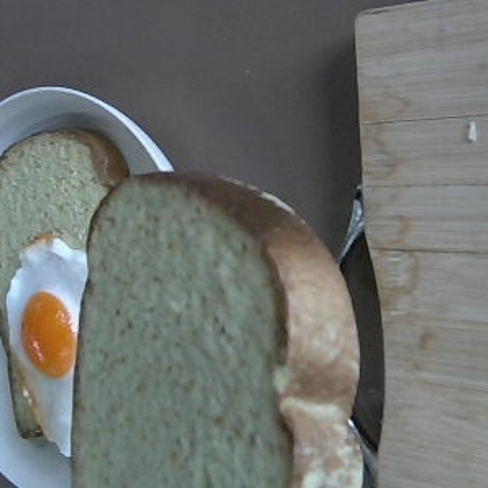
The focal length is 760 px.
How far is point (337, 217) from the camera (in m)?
0.30
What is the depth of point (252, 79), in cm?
32.4
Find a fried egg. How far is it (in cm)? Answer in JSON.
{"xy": [43, 299], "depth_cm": 36.3}
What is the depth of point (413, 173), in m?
0.26
